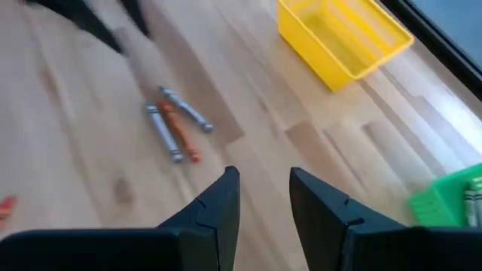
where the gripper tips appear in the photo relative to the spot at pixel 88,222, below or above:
above
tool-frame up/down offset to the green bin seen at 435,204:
9.1cm down
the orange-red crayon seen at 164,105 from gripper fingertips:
23.5cm
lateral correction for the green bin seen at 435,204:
right
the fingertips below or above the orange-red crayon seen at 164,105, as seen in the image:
below
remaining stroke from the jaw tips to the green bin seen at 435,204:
10.2cm
